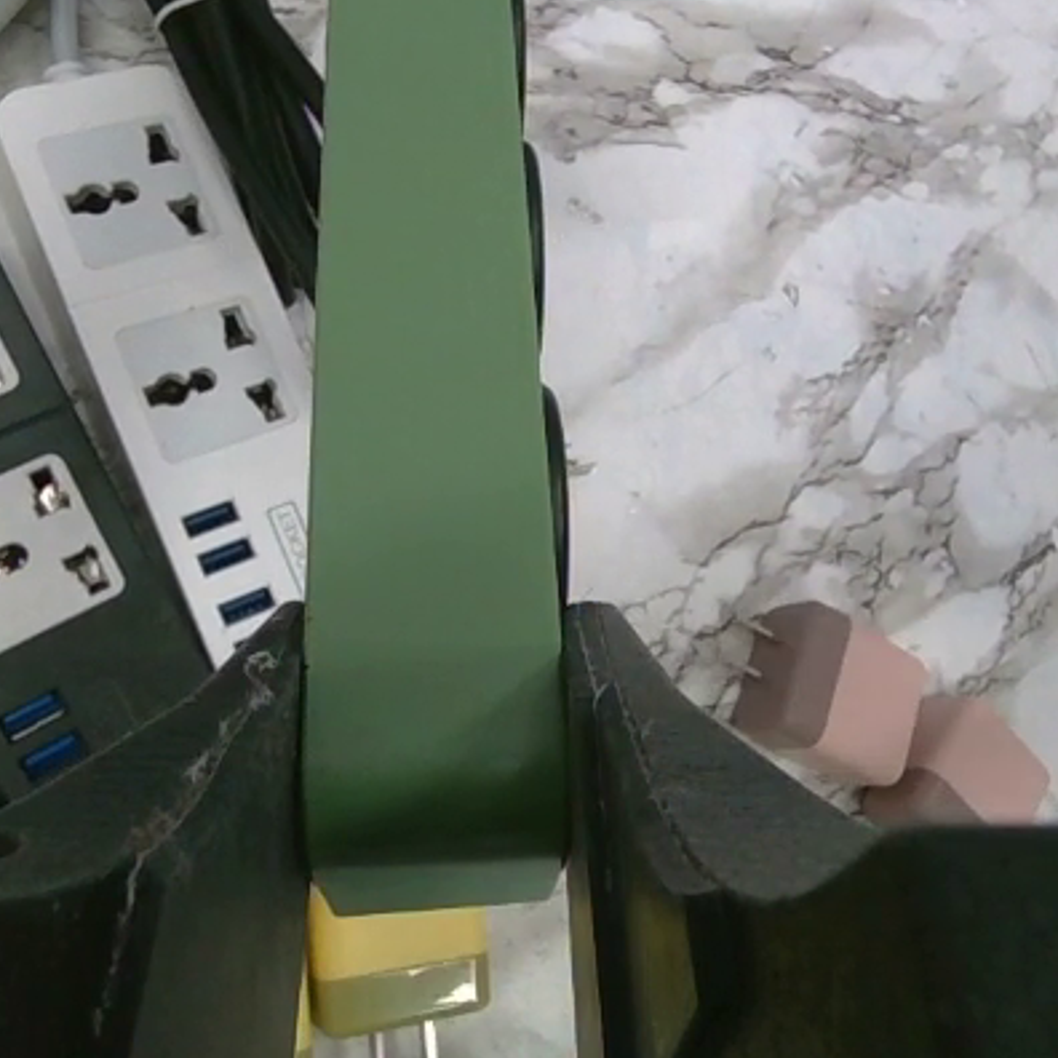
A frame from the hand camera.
1. If objects in the photo were listed from top to bottom, which of the green strip @ x=428, y=730 or the white power strip @ x=169, y=324 would come earlier?
the white power strip
2. If a robot cleared objects in order of distance from the camera, nearest first, would the pink plug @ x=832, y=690 be cleared before the green strip @ x=428, y=730?
no
3. Suppose the image were accidentally flipped horizontally. Would the green strip @ x=428, y=730 then show up to the right or left of the pink plug?
right
4. If the pink plug were moved to exactly where the green strip @ x=428, y=730 is, would it look smaller in the photo?
no
5. If you cut the photo in half but wanted to keep the pink plug, which half would you keep, right or left?
right
6. If the photo is rotated 90 degrees clockwise, which ends up farther left: the pink plug or the white power strip @ x=169, y=324?
the pink plug
